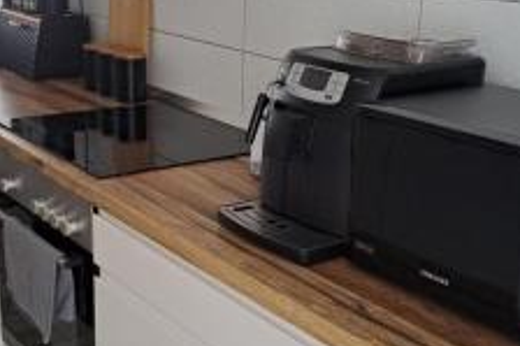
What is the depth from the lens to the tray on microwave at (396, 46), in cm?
147.1
